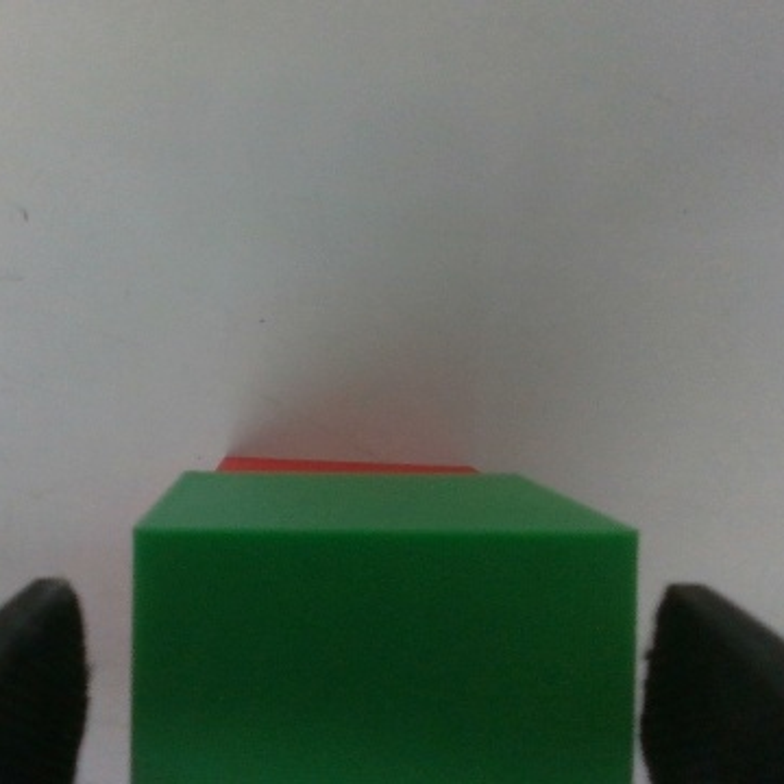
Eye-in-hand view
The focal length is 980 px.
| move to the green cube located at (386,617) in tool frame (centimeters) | right: 0.1, up: 2.2 and back: 2.5 |
